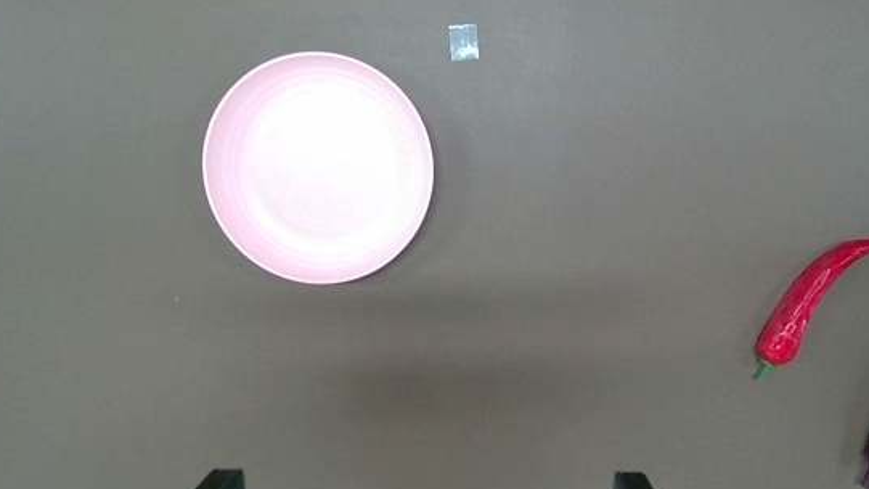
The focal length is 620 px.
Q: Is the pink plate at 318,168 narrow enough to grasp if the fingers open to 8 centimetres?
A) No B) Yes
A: A) No
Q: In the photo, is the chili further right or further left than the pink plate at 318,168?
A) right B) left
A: A) right
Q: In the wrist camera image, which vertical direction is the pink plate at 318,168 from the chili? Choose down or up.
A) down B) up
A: B) up
